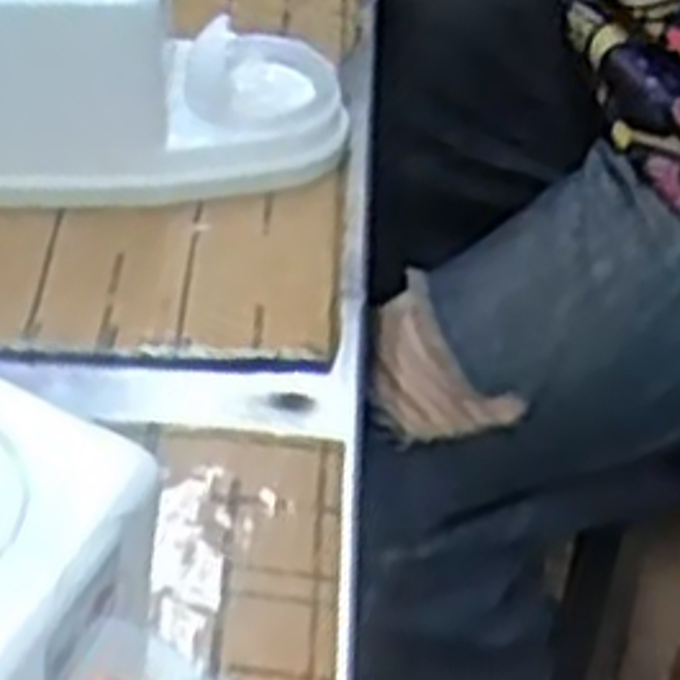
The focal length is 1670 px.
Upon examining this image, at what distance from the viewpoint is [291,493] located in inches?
23.40

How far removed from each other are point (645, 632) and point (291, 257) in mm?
589

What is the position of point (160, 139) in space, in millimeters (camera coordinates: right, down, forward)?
(-77, -85, 708)

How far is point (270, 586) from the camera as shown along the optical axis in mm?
560

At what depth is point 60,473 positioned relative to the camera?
1.408 feet

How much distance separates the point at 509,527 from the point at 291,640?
1.310 ft

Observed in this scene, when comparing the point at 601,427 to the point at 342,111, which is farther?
the point at 601,427

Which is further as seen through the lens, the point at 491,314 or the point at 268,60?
the point at 491,314

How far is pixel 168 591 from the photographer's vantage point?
543 mm

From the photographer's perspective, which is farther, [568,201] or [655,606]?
[655,606]

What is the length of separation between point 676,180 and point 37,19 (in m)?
0.37

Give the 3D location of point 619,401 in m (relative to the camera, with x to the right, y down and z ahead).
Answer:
(0.141, 0.030, 0.874)

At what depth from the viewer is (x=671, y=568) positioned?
3.813ft

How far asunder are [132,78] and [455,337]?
10.75 inches

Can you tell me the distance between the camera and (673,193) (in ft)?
2.87

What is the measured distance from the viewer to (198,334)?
660mm

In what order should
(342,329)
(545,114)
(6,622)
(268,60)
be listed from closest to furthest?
(6,622) → (342,329) → (268,60) → (545,114)

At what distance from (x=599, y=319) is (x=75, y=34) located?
1.095 feet

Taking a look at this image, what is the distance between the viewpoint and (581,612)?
1124 mm

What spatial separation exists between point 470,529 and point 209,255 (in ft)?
0.93

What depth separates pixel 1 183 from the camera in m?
0.72

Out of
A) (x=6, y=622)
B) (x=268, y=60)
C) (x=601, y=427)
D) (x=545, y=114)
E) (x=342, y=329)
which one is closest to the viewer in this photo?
(x=6, y=622)

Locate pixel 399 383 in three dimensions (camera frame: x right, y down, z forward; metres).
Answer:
(0.030, 0.022, 0.887)
